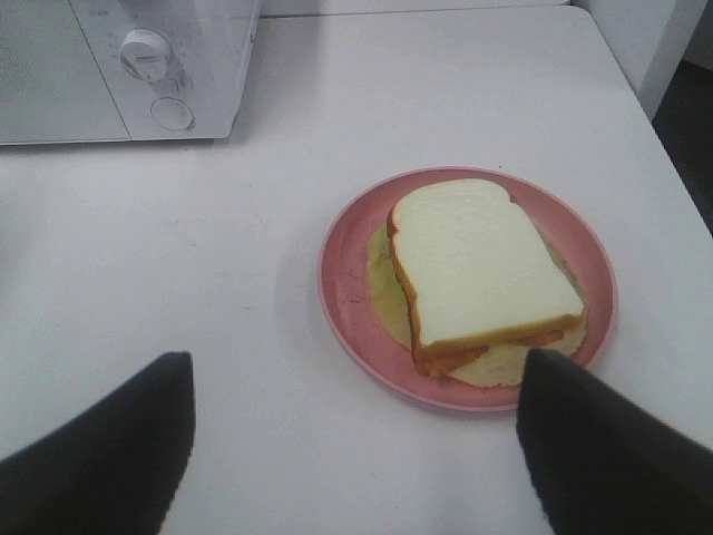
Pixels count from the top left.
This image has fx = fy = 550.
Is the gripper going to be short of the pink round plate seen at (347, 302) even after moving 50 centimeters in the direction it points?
no

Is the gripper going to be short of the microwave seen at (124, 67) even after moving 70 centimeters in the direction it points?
no

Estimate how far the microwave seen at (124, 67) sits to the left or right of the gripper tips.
Probably 0.182 meters to the left.

